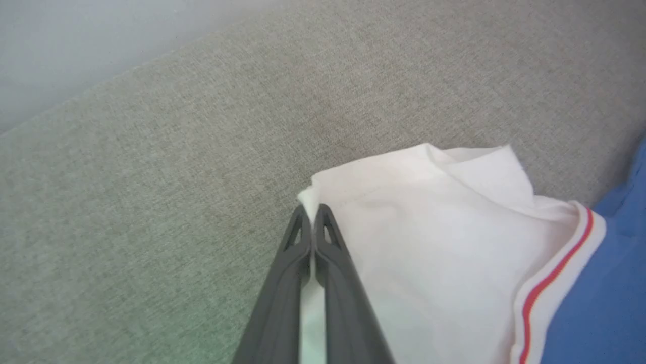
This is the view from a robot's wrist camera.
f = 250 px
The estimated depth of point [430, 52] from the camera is 16.9 cm.
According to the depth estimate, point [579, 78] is 17.7 cm from the camera.
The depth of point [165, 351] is 9.9 cm.
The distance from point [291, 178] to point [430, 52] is 13.1 cm.
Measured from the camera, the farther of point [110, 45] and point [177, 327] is point [110, 45].
